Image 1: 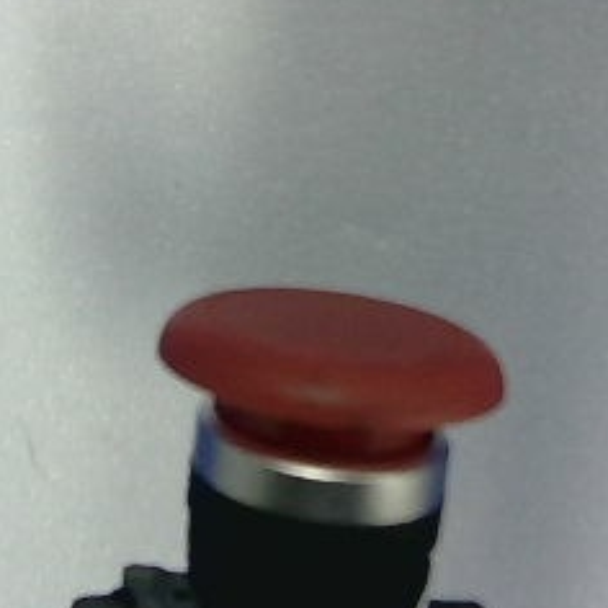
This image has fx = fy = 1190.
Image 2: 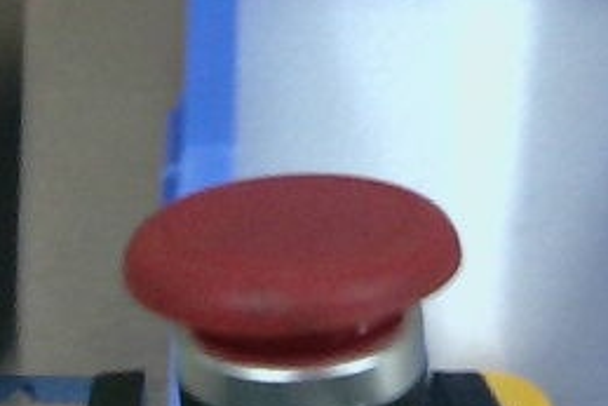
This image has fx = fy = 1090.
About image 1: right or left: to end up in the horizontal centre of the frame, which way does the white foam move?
right
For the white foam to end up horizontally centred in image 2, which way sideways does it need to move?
left
